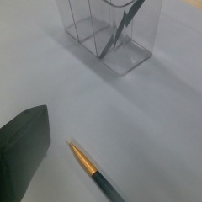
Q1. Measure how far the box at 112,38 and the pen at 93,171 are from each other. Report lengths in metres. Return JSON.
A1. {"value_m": 0.125}

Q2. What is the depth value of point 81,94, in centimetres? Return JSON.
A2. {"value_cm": 21.0}

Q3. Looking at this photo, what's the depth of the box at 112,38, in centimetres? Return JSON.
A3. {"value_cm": 17.9}

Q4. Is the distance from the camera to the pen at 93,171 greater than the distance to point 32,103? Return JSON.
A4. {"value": false}

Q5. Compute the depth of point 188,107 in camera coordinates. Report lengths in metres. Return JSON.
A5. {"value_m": 0.187}

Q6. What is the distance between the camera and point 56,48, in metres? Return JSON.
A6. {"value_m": 0.258}

